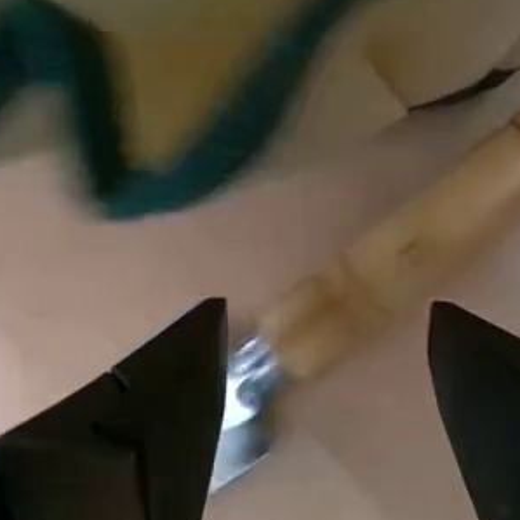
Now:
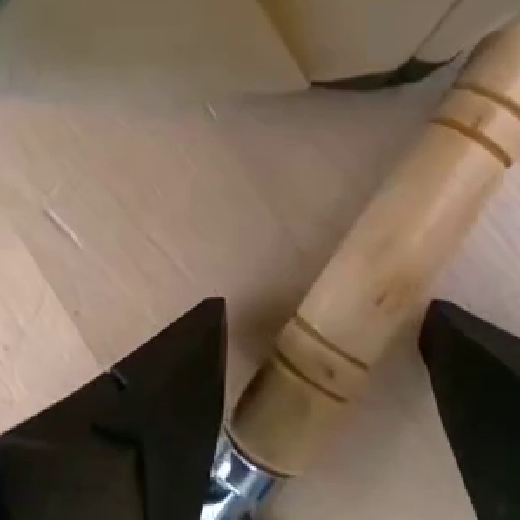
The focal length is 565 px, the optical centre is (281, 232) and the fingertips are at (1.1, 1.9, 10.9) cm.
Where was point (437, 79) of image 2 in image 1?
[516, 83]
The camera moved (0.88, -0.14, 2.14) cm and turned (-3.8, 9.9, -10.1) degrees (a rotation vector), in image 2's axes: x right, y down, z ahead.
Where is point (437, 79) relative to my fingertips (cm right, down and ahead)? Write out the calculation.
In image 1: (516, 83)
Lens distortion: small
Without the rotation = (516, 83) rotated by (3.8, -9.9, 10.1) degrees = (436, 86)
Disparity in y = 86 − 79 = 7 px, too small to triangulate
Depth ≈ 10.9 cm
Right of the camera = (x − centre x) × depth ÷ focal length = (437 − 281) × 10.9 ÷ 565 = 3.0 cm
Down from the camera = (y − centre y) × depth ÷ focal length = (79 − 232) × 10.9 ÷ 565 = -3.0 cm
Offset = (right, down, depth) − fingertips = (3.0, -3.0, 10.9) − (1.1, 1.9, 10.9) = (1.9, -4.9, 0.0) cm
If I closed now, would that point be between the fingertips? no
